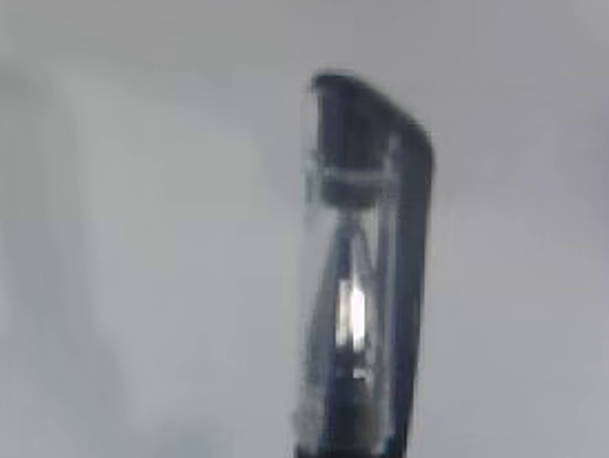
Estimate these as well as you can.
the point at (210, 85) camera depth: 201 millimetres
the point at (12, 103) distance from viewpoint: 199 millimetres
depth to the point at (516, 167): 204 millimetres
